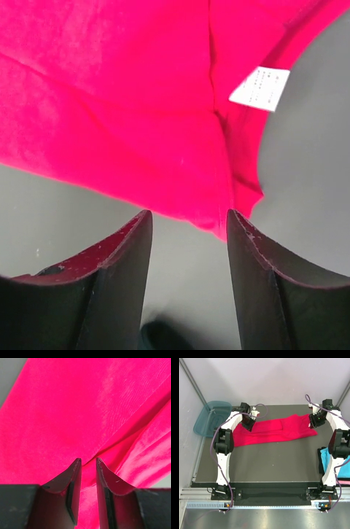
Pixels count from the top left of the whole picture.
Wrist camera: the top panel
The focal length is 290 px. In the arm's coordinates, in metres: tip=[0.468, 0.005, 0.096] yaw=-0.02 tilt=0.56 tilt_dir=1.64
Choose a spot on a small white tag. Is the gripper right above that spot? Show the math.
Small white tag: at (260, 88)
Where the gripper would land: (194, 181)
Offset right in the image ≈ 0.041 m
Offset up in the image ≈ 0.063 m
Image right, in the arm's axes = (cos(yaw), sin(yaw)) = (cos(-0.02), sin(-0.02)) = (1.000, -0.020)
Image up, in the arm's axes = (-sin(yaw), cos(yaw)) = (0.020, 1.000)
Move = offset right · image right + offset up · image up = 0.041 · (1.000, -0.020) + 0.063 · (0.020, 1.000) = (0.042, 0.062) m
Target = tip + move = (0.468, 0.005) + (0.042, 0.062) = (0.510, 0.067) m
Distance to move = √(0.042² + 0.062²) = 0.075 m
Lined up (within 0.02 m)? 0.075 ≥ 0.02, so no
